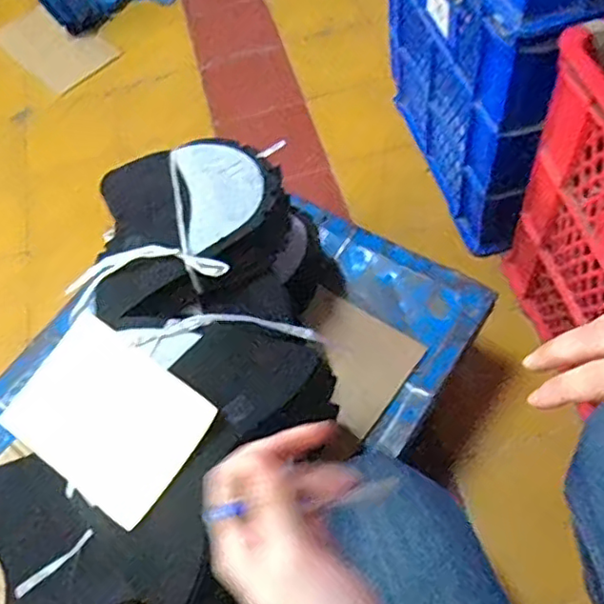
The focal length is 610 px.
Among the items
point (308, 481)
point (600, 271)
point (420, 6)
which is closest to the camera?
point (308, 481)

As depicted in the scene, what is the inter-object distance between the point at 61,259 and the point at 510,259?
76.6 centimetres

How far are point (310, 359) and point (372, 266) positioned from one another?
0.288 m

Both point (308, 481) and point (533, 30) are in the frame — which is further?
point (533, 30)

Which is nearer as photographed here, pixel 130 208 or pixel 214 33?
pixel 130 208

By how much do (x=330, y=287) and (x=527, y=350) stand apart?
1.057ft

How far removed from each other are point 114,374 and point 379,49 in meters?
0.990

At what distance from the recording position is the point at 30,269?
1.096m

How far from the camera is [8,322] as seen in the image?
1042mm

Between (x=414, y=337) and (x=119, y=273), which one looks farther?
(x=414, y=337)

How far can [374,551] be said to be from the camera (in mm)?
508

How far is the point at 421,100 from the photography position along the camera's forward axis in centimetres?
105.4

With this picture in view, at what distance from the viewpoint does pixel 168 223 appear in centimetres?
64.7

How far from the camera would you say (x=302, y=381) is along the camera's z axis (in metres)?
0.554

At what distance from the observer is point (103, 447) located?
1.652 feet

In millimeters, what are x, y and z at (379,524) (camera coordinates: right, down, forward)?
(66, 190, 523)

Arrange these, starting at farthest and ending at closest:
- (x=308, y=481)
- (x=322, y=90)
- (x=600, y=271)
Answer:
(x=322, y=90)
(x=600, y=271)
(x=308, y=481)

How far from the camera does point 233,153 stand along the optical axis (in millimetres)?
686

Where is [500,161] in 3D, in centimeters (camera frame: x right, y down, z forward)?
(27.1, -19.2, 83.7)

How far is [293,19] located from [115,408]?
1109 mm

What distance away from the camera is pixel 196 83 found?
52.08 inches

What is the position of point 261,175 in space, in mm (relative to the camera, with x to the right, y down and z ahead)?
(-44, -137, 667)

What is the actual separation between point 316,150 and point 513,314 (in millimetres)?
496
